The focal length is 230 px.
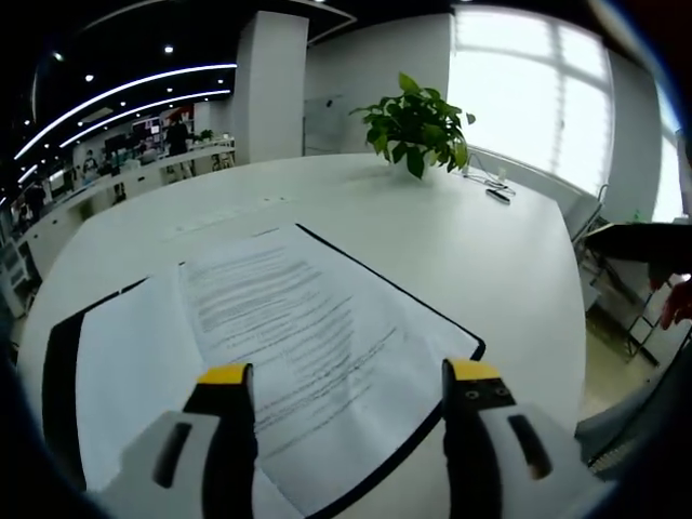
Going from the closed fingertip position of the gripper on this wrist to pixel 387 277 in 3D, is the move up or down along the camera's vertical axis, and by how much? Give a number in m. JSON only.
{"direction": "up", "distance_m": 0.038}

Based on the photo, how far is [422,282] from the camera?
0.832 feet

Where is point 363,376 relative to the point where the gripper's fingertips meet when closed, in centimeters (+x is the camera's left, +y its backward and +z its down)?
(-0.7, -2.6, 2.2)

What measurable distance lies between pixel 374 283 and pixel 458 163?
705 millimetres

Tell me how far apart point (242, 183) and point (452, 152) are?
0.70 meters

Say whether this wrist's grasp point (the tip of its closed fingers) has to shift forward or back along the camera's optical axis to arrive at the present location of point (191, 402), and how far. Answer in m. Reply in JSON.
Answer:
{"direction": "back", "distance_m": 0.059}

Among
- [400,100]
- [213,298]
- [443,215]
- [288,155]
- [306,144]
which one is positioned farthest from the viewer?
[306,144]

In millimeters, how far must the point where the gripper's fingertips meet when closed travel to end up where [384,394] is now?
39

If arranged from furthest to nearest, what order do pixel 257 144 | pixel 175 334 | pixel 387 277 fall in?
pixel 257 144 > pixel 387 277 > pixel 175 334

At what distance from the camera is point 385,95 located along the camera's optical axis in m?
2.24

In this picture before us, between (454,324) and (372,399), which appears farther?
(454,324)

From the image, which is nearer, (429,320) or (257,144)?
(429,320)

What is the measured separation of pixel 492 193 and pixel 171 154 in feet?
14.94

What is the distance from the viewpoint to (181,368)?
0.13 m

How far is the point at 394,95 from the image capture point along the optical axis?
215.8 cm

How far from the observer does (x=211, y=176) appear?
2.326ft

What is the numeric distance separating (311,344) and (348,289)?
0.239 feet

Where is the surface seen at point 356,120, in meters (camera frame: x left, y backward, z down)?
(-0.102, -2.593, -1.825)

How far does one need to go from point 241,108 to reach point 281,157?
861 millimetres

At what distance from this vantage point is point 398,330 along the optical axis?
0.581 ft

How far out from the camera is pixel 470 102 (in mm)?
1614

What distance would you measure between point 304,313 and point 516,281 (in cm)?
29.2

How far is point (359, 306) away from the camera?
20.0cm

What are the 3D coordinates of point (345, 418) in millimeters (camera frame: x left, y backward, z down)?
(2, -114, 98)

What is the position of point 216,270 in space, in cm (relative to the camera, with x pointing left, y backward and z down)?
(15.1, -23.0, 1.3)

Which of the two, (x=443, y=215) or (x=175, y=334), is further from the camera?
(x=443, y=215)

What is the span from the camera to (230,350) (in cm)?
14.9
